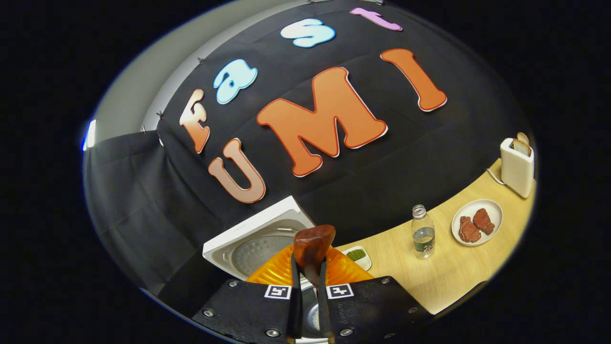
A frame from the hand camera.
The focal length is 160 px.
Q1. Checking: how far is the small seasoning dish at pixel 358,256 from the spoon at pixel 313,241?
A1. 50.5 centimeters.

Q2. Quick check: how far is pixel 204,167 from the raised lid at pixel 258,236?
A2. 67.8 centimeters.

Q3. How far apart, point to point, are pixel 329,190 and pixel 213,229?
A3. 69.4 centimeters.

